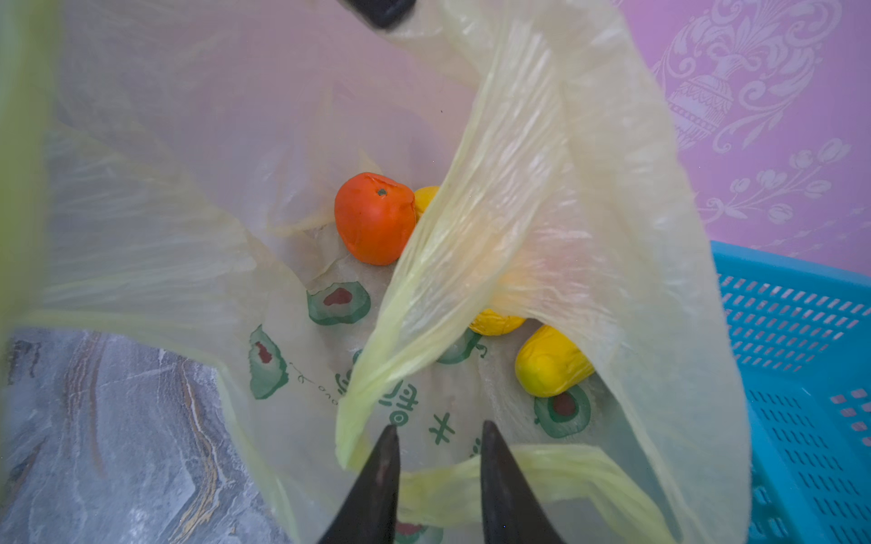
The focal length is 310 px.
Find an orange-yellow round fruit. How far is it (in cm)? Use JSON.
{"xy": [373, 208], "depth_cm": 25.5}
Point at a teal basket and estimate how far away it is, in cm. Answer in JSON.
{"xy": [796, 307], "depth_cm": 25.0}
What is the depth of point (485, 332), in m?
0.25
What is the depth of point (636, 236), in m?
0.09
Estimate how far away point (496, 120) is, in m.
0.09
